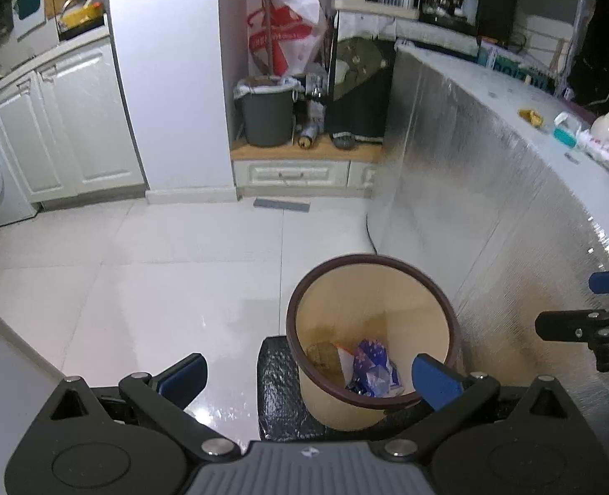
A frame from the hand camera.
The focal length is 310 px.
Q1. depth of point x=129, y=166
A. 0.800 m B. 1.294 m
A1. B.

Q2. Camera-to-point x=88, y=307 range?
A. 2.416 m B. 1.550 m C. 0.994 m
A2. C.

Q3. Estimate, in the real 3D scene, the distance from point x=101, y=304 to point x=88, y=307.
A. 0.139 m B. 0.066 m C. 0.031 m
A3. B.

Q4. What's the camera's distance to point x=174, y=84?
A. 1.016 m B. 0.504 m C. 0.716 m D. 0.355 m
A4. A.

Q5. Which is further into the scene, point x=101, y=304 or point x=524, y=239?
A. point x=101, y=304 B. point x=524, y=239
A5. A.

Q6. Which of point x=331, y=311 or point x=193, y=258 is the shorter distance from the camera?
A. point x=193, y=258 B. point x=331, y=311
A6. B.

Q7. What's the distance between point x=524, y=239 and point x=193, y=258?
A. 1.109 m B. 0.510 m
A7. A.

